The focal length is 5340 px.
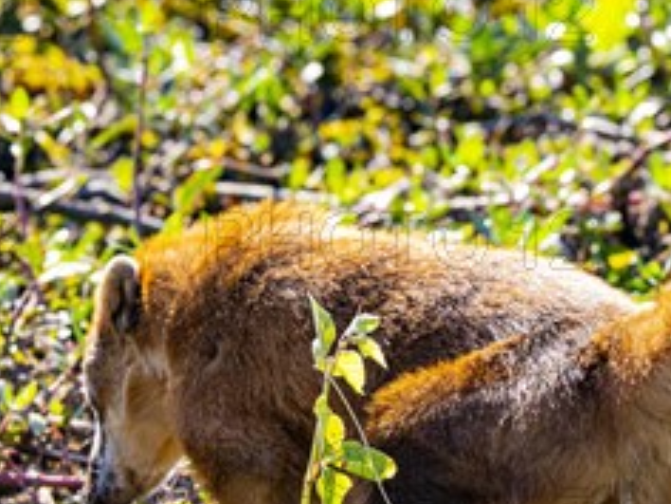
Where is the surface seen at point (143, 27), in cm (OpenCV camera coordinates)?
(-53, -62, 1478)

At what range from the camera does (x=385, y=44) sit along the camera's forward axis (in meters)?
15.7

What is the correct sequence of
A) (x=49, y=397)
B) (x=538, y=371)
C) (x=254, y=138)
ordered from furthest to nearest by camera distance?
(x=254, y=138) > (x=49, y=397) > (x=538, y=371)

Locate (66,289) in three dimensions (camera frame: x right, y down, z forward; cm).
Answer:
(-64, 9, 1279)

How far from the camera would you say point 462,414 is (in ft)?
31.5

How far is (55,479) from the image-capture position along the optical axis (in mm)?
11438

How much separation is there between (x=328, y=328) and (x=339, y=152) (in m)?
6.13

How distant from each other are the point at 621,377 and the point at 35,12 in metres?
6.82

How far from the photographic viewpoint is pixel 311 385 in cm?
1050

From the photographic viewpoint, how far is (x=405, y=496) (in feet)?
31.5

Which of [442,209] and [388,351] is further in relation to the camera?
[442,209]

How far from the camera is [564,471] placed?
945 cm

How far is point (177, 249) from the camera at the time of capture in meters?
11.4

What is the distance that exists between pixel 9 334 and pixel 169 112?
192cm

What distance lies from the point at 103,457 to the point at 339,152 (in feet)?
11.4

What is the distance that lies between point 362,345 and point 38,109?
20.5 feet

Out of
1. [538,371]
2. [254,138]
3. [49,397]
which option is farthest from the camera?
[254,138]

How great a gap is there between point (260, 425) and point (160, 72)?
3.23 m

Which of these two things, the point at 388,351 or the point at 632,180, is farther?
the point at 632,180

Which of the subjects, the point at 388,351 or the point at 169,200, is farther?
the point at 169,200

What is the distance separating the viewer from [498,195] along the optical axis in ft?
42.9

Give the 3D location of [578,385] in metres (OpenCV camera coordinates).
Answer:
(0.43, 0.24, 9.48)

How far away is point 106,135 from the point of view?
13.5m
